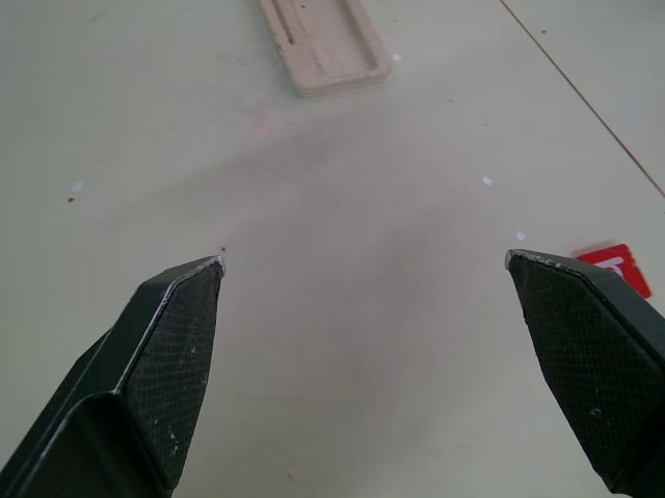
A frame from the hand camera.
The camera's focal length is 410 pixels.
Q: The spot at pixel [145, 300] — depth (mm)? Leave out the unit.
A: 69
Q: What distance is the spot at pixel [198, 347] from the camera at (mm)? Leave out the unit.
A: 83
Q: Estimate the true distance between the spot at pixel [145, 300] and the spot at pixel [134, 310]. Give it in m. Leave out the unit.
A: 0.003
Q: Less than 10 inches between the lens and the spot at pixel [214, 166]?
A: yep
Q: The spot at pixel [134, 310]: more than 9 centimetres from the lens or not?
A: nope
